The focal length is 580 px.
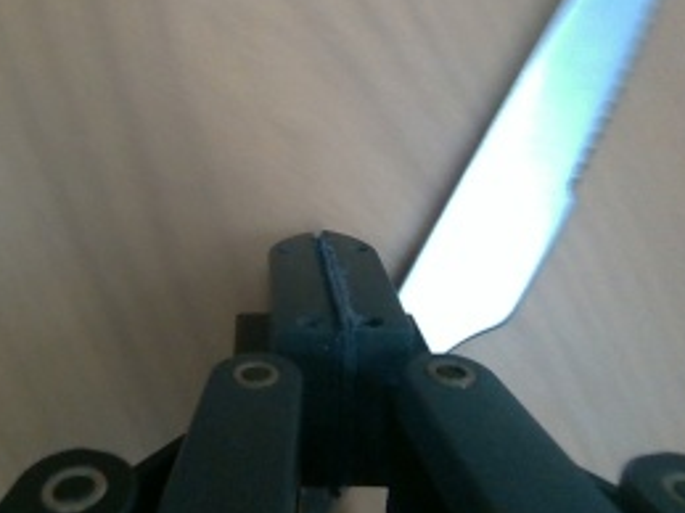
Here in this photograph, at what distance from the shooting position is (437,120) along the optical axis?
0.113 meters

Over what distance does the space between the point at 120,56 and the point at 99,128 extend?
0.015 meters

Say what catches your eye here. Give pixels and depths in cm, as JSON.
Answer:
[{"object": "knife", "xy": [548, 130], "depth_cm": 11.5}]

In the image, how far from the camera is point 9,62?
0.347 feet

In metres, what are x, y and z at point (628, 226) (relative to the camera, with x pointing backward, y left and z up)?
(-0.117, -0.054, 0.006)

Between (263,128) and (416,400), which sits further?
(263,128)

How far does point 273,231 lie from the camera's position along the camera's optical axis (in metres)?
0.111

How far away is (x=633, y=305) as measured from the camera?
0.118 metres

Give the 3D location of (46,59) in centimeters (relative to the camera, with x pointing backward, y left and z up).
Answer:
(-10.6, 5.9, 3.9)

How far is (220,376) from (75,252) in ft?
0.188

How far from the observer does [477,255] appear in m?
0.115

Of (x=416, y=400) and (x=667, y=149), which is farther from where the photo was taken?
(x=667, y=149)

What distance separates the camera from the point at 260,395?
2.59 inches

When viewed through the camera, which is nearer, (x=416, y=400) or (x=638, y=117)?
(x=416, y=400)

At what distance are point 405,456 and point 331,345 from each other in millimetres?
16

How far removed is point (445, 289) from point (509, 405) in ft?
0.159

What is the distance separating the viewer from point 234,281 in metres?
0.111

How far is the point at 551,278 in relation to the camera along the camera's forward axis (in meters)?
0.116
